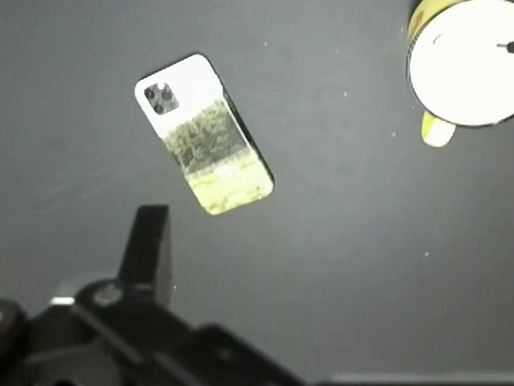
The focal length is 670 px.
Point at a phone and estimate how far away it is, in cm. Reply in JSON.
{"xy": [182, 99], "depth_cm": 61.2}
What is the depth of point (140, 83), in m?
0.612
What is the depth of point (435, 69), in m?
0.476
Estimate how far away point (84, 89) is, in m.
0.636
